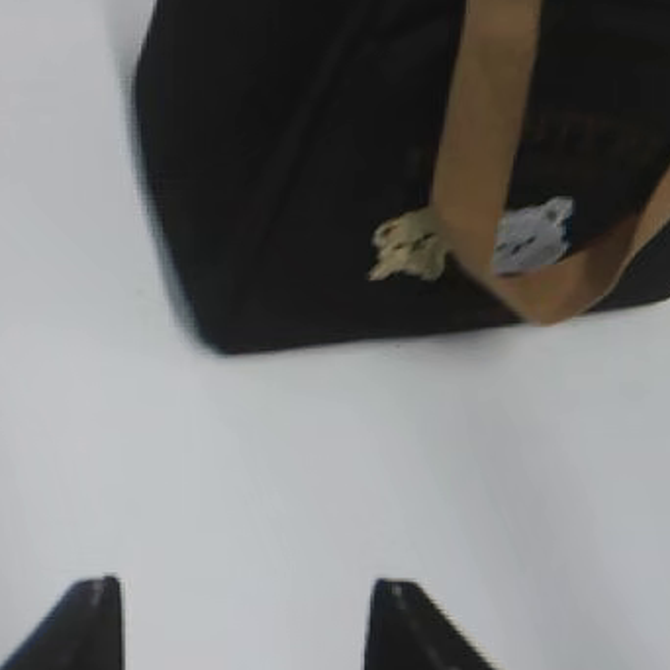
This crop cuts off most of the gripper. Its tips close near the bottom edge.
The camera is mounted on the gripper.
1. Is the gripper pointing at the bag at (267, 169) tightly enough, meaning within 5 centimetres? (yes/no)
Yes.
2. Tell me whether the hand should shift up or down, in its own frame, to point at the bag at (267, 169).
Up.
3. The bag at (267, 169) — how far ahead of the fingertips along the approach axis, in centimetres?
18.5 centimetres.
